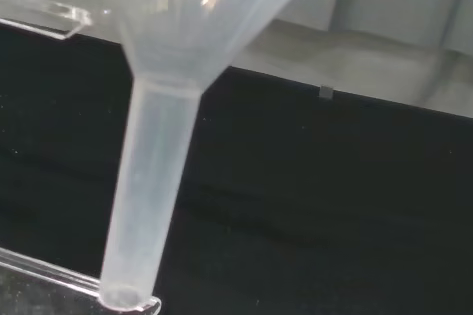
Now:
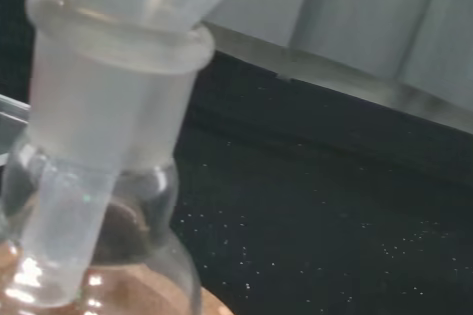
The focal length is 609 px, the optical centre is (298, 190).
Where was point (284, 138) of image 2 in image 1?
[333, 216]
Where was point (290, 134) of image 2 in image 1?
[338, 207]
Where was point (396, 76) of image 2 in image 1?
[440, 44]
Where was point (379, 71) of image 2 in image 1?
[422, 40]
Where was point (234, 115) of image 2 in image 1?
[285, 192]
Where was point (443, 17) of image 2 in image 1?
out of view
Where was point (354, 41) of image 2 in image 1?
[395, 13]
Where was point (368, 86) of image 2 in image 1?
[412, 56]
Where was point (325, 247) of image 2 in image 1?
out of view
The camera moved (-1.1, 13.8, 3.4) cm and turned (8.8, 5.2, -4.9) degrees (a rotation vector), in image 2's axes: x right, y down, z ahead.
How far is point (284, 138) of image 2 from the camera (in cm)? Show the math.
In image 1: (333, 216)
Lens distortion: small
Without the rotation = (333, 216) rotated by (-8.8, -5.2, 4.9) degrees = (271, 312)
Parallax in y = 312 - 138 = 174 px
Pixels from centre = 312 - 190 = 122 px
Depth = (focal length * move down - pixels from centre * move ahead) / parallax = (609 * 13.8 - 122 * 3.4) / 174 = (8404.2 - 414.8) / 174 = 7989.4 / 174 = 45.9 cm
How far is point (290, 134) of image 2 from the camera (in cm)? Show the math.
In image 1: (338, 207)
Lens distortion: small
Without the rotation = (338, 207) rotated by (-8.8, -5.2, 4.9) degrees = (277, 303)
Parallax in y = 303 - 134 = 169 px
Pixels from centre = 303 - 190 = 113 px
Depth = (focal length * move down - pixels from centre * move ahead) / parallax = (609 * 13.8 - 113 * 3.4) / 169 = (8404.2 - 384.2) / 169 = 8020 / 169 = 47.5 cm
